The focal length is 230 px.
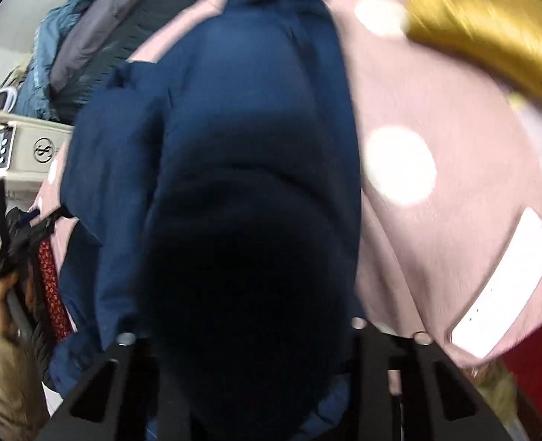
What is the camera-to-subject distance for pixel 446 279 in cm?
16.6

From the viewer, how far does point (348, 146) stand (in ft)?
0.569

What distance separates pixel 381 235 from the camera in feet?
0.622

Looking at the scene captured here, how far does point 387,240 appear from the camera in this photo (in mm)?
188

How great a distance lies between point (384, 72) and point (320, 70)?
0.236 feet

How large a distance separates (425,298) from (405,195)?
0.099 meters

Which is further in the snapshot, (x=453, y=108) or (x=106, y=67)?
(x=106, y=67)

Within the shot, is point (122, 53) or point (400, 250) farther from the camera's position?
point (122, 53)

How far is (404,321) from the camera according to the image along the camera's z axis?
180 millimetres

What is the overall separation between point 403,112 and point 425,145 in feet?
0.125

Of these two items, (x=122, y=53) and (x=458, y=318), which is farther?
(x=122, y=53)

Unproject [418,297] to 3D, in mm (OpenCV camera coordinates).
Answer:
(138, 71, 176)

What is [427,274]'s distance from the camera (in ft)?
0.569

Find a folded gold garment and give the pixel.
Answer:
(493, 32)

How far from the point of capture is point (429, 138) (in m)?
0.170

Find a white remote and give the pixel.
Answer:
[504,288]

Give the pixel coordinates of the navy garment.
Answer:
[236, 164]

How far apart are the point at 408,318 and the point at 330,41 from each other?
0.279 metres

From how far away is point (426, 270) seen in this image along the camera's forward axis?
0.174 m

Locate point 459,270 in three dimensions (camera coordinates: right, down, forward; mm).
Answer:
(177, 47, 161)
